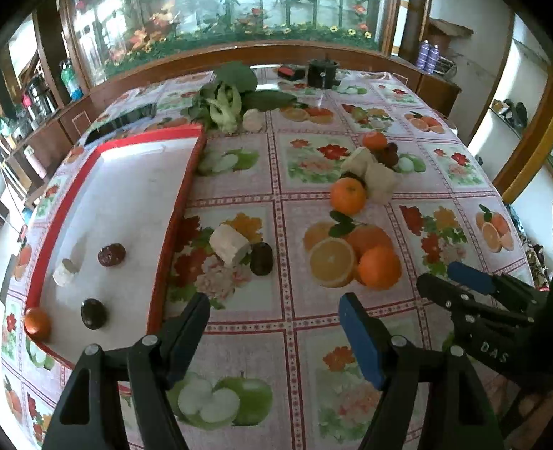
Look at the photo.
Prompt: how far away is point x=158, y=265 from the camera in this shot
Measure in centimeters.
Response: 14.6 cm

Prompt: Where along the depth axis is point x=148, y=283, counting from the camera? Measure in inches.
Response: 6.6 in

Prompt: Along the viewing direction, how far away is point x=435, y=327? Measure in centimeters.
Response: 14.7 cm

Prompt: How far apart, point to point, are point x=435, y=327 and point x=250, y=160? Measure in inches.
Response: 10.5 in

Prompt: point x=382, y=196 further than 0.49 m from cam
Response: nope

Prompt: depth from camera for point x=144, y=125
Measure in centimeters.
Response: 32.7 cm

